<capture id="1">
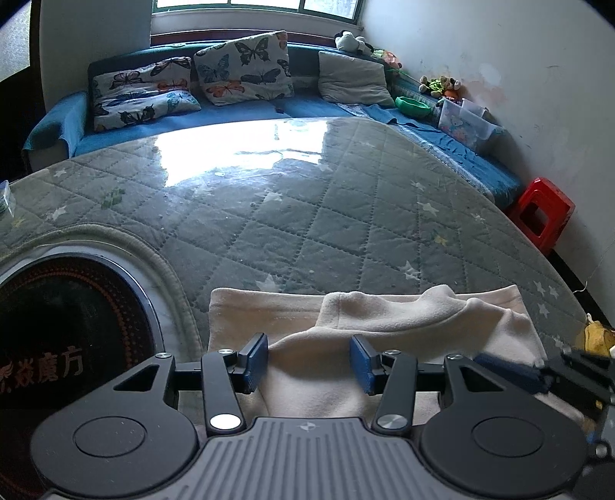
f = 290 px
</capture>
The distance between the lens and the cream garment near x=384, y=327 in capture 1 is 17.6cm.
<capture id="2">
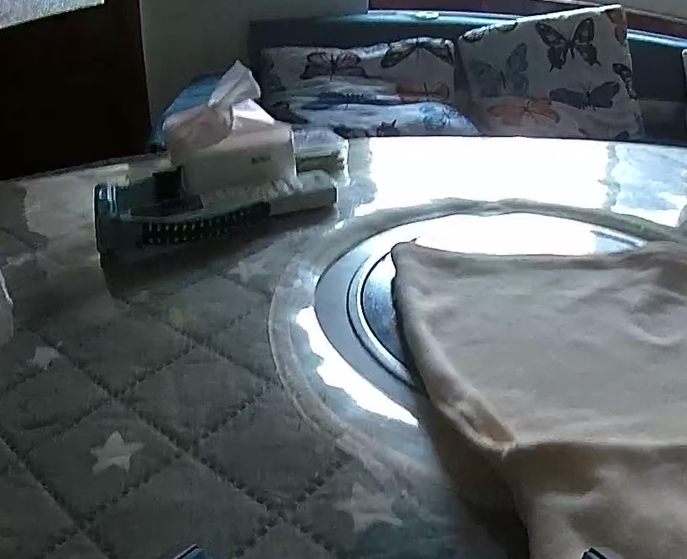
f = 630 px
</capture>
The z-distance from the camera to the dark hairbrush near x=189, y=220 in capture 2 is 40.6cm.
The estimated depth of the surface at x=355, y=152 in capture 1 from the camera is 40.0cm.
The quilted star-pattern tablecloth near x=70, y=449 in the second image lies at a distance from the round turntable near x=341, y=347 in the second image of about 13.5cm.
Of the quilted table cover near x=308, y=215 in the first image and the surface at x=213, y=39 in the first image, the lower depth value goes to the quilted table cover near x=308, y=215 in the first image.
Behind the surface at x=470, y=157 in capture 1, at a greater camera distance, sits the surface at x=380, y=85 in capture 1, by 39.1cm.
